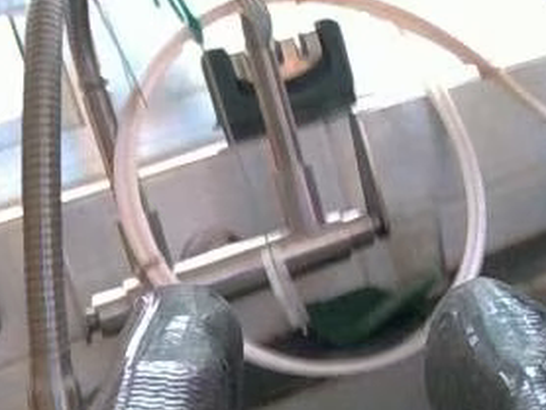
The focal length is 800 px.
Work out how far the point at (356, 381) is from the camera's viewpoint. Measure in millimetres.
=> 441 millimetres
How far is it from the point at (497, 291) over to the point at (327, 167), in millimetres?
=> 388 millimetres
Am I right that the point at (497, 291) is closer to the camera than the point at (321, 216), or not?
=> Yes
depth of the point at (327, 167)
Measure in millimetres.
=> 479 millimetres
Give me the range from the camera to the point at (244, 32). Measure in millimetres.
=> 447 millimetres
Estimate how far from the lens the point at (427, 220) is. Measure in millimetres.
=> 502 millimetres
